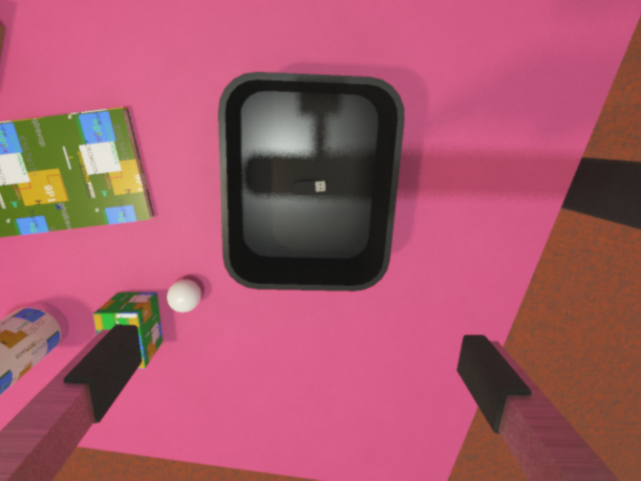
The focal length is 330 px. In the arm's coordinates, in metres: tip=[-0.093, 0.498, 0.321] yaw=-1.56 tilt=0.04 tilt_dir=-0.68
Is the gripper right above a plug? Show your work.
Plug: at (309, 186)
Spot straight below the gripper: (299, 193)
Offset right in the picture ≈ 0.010 m
Offset up in the picture ≈ 0.008 m
Picture right, in the arm's axes = (cos(yaw), sin(yaw)) = (cos(-1.56), sin(-1.56)) = (0.011, -1.000)
Picture up, in the arm's axes = (-sin(yaw), cos(yaw)) = (1.000, 0.011)
Move = offset right * picture right + offset up * picture up = 0.010 * (0.011, -1.000) + 0.008 * (1.000, 0.011) = (0.008, -0.010) m
New position = tip + move = (-0.093, 0.498) + (0.008, -0.010) = (-0.085, 0.488) m
Distance to move = sqrt(0.008^2 + (-0.010)^2) = 0.013 m
Lined up (within 0.02 m)? 0.013 < 0.02, so yes
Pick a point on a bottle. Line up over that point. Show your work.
Bottle: at (10, 352)
Spot straight below the gripper: (299, 193)
Offset right in the picture ≈ -0.309 m
Offset up in the picture ≈ -0.173 m
Picture right, in the arm's axes = (cos(yaw), sin(yaw)) = (cos(-1.56), sin(-1.56)) = (0.011, -1.000)
Picture up, in the arm's axes = (-sin(yaw), cos(yaw)) = (1.000, 0.011)
Move = offset right * picture right + offset up * picture up = -0.309 * (0.011, -1.000) + (-0.173) * (1.000, 0.011) = (-0.176, 0.307) m
New position = tip + move = (-0.093, 0.498) + (-0.176, 0.307) = (-0.269, 0.805) m
Distance to move = sqrt((-0.176)^2 + 0.307^2) = 0.354 m
Already lined up (within 0.02 m)? 0.354 >= 0.02, so no
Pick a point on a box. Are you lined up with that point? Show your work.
Box: at (134, 314)
Spot straight below the gripper: (299, 193)
Offset right in the picture ≈ -0.187 m
Offset up in the picture ≈ -0.140 m
Picture right, in the arm's axes = (cos(yaw), sin(yaw)) = (cos(-1.56), sin(-1.56)) = (0.011, -1.000)
Picture up, in the arm's axes = (-sin(yaw), cos(yaw)) = (1.000, 0.011)
Move = offset right * picture right + offset up * picture up = -0.187 * (0.011, -1.000) + (-0.140) * (1.000, 0.011) = (-0.142, 0.185) m
New position = tip + move = (-0.093, 0.498) + (-0.142, 0.185) = (-0.235, 0.683) m
Distance to move = sqrt((-0.142)^2 + 0.185^2) = 0.233 m
Lined up (within 0.02 m)? 0.233 >= 0.02, so no
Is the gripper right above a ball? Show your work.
Ball: at (183, 295)
Spot straight below the gripper: (299, 193)
Offset right in the picture ≈ -0.135 m
Offset up in the picture ≈ -0.125 m
Picture right, in the arm's axes = (cos(yaw), sin(yaw)) = (cos(-1.56), sin(-1.56)) = (0.011, -1.000)
Picture up, in the arm's axes = (-sin(yaw), cos(yaw)) = (1.000, 0.011)
Move = offset right * picture right + offset up * picture up = -0.135 * (0.011, -1.000) + (-0.125) * (1.000, 0.011) = (-0.126, 0.134) m
New position = tip + move = (-0.093, 0.498) + (-0.126, 0.134) = (-0.219, 0.632) m
Distance to move = sqrt((-0.126)^2 + 0.134^2) = 0.184 m
Lined up (within 0.02 m)? 0.184 >= 0.02, so no
